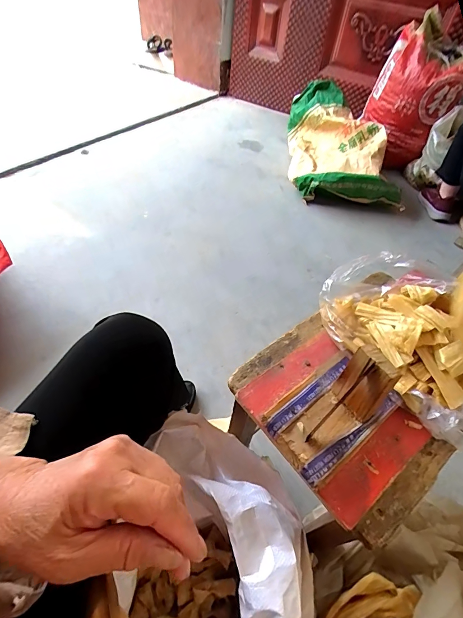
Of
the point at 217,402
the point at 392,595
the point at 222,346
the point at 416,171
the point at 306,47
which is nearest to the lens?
the point at 392,595

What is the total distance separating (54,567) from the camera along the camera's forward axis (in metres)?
0.177

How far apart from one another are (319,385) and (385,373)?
0.275 ft

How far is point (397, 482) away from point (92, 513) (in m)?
0.310

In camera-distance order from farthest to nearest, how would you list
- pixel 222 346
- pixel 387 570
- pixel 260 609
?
1. pixel 222 346
2. pixel 387 570
3. pixel 260 609

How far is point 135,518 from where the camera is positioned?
0.182 m

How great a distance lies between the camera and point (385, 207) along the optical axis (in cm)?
146.6

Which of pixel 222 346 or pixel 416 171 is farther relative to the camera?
pixel 416 171

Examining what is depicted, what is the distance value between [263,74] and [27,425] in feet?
8.376

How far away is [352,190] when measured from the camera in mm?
1407

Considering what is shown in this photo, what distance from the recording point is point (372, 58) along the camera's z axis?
1.808 meters

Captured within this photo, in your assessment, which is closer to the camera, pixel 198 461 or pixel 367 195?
pixel 198 461

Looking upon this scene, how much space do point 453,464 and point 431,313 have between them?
2.296ft

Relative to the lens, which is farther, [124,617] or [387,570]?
[387,570]

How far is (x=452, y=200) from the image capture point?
1421 mm

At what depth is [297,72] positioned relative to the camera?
199.3cm

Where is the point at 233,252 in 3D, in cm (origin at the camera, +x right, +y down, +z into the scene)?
(0.7, -20.8, 123.6)

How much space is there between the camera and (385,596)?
45.7cm

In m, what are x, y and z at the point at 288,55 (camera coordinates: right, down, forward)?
(0.341, -1.506, 2.008)

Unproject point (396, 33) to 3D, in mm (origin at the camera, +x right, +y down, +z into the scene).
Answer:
(824, -1373, 1689)

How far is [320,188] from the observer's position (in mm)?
1415

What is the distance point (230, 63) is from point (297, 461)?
8.415 ft

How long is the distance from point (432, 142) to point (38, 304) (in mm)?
1676
